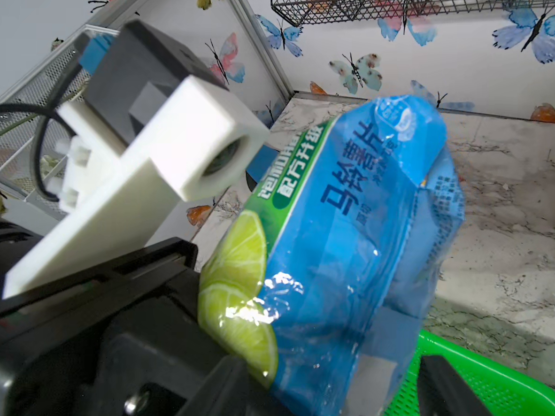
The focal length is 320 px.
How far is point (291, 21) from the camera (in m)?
0.525
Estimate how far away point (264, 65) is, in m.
0.860
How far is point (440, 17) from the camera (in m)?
0.552
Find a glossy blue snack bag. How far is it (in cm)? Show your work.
Position in the image: (323, 266)
Opposite edges: (264, 384), (437, 113)
Span in the image = sqrt((437 - 264)**2 + (384 - 113)**2) = 322 px
Actual span ~ 10.2 cm
Distance = focal length * actual span / span in the image = 320 * 10.2 / 322 = 10.1 cm
